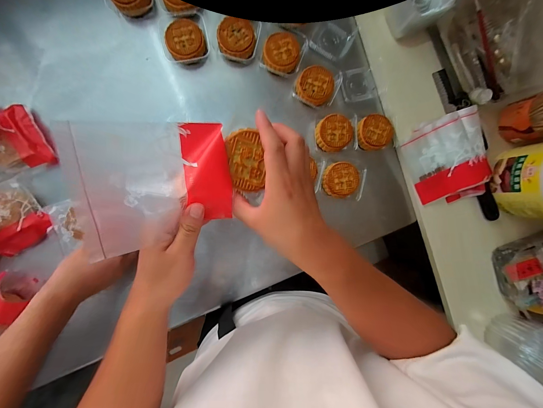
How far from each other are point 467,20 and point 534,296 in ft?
1.83

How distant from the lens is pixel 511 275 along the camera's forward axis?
456 mm

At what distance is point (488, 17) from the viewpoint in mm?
437

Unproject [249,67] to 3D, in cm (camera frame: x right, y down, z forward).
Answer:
(-4.2, -26.3, 44.7)

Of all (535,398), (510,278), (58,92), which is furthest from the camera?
(510,278)

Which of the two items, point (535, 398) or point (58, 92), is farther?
point (58, 92)

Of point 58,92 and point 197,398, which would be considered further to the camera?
point 58,92

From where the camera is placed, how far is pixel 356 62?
45.8 centimetres

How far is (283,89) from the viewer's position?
454 mm

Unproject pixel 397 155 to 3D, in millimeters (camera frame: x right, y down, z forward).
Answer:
(259, -100, 473)

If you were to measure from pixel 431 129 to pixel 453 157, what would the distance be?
68 mm

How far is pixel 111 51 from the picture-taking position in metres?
0.44

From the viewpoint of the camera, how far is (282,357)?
0.851 ft

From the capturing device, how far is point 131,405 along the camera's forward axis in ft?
0.74

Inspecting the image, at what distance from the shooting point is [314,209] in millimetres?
237

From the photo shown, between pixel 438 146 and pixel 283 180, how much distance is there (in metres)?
0.40

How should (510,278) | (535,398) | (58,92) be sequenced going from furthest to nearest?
(510,278) > (58,92) > (535,398)

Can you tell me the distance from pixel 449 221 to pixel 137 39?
72.4cm

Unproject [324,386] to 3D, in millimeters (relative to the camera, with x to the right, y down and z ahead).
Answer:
(48, 165, 209)

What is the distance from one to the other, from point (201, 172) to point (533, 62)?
25.70 inches

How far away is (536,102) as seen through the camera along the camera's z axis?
16.35 inches

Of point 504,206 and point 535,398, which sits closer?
point 535,398

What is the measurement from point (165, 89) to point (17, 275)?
1.386ft
